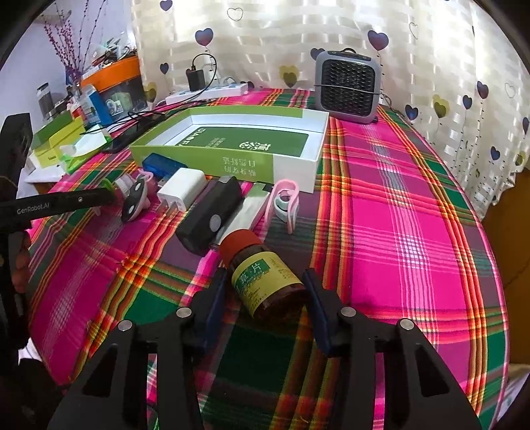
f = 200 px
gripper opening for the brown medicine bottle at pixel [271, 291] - 2.8 cm
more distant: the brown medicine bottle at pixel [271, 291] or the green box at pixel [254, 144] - the green box
